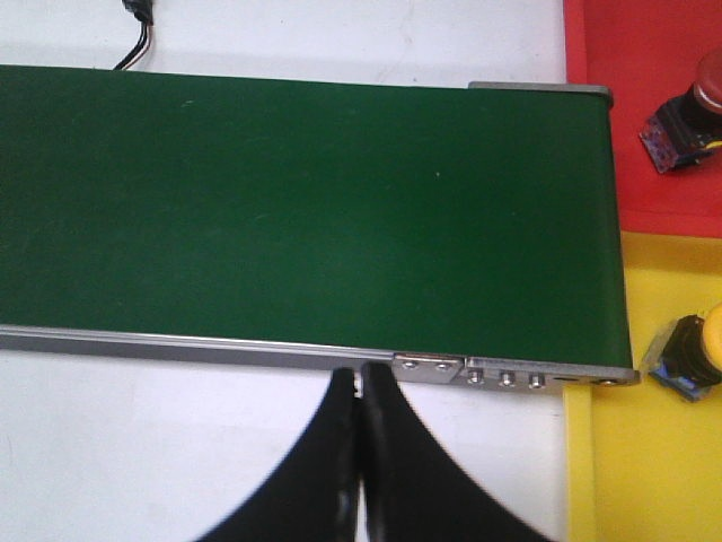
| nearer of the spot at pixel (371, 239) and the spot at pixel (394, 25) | The spot at pixel (371, 239) |
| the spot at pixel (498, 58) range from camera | 401 millimetres |
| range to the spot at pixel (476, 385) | 323 millimetres |
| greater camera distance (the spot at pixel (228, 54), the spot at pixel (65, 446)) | The spot at pixel (228, 54) |
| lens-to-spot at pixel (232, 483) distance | 306 millimetres |
